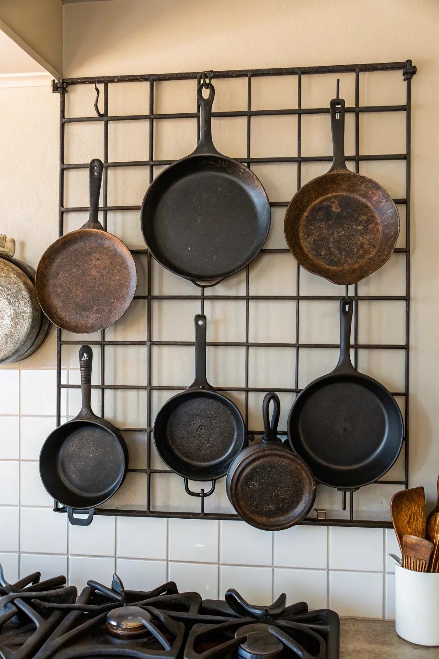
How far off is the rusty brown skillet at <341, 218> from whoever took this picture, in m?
1.6 metres or so.

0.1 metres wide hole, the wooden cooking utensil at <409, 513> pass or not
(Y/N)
Y

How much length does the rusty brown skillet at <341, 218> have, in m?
I make the rusty brown skillet at <341, 218> about 0.4 metres.

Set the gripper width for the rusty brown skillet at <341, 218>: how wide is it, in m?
My estimate is 0.2 metres.

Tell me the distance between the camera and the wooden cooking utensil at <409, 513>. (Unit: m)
Approximately 1.5 metres.

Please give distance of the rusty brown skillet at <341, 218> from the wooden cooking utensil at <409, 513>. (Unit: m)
My estimate is 0.6 metres.

